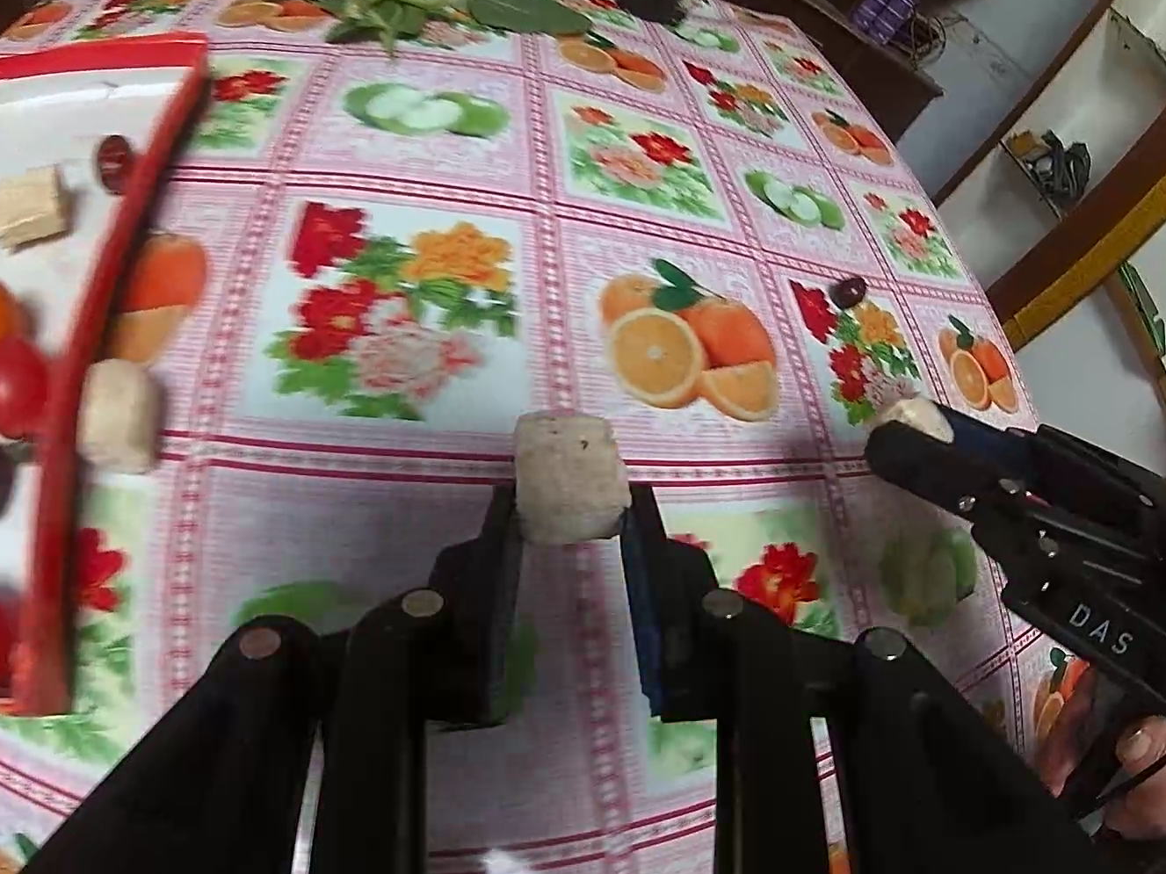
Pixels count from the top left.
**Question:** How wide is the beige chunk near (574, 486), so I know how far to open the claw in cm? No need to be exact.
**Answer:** ~2 cm.

